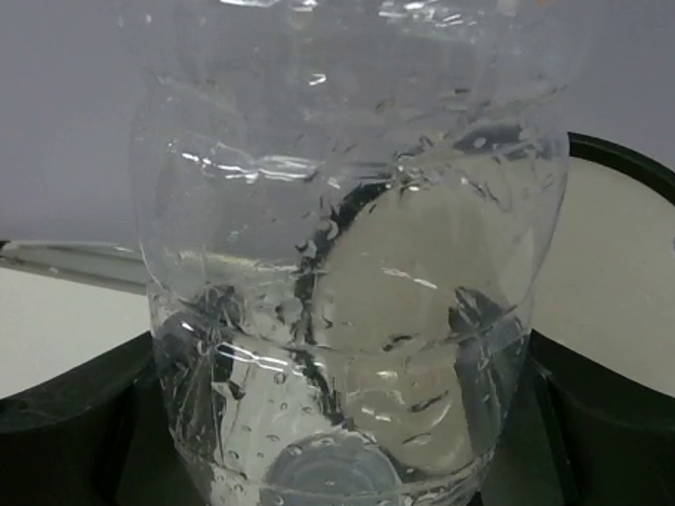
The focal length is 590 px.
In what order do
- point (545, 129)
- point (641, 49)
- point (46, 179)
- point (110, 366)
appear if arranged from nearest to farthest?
point (110, 366) < point (641, 49) < point (545, 129) < point (46, 179)

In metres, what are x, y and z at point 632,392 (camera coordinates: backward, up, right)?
(-0.081, -0.019, 0.041)

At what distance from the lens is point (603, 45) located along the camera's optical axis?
0.281m

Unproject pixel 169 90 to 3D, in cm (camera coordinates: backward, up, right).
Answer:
(-41.8, 11.8, -12.2)

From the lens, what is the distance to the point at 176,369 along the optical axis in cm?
9.9

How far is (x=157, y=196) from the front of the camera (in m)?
0.523

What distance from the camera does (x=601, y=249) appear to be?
27.2 cm

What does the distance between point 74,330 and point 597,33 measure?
0.571 metres

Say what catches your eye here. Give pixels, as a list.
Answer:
- plain clear bottle (348, 311)

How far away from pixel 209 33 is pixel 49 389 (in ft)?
1.044

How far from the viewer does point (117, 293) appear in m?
0.646

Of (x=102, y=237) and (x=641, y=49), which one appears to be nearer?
(x=641, y=49)

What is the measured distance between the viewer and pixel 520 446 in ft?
0.292

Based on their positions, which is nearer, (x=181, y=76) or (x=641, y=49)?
(x=641, y=49)

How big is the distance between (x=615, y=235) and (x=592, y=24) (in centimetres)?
10.4

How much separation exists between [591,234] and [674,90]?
89 mm

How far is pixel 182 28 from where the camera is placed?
36.4cm

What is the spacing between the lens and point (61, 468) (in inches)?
2.45
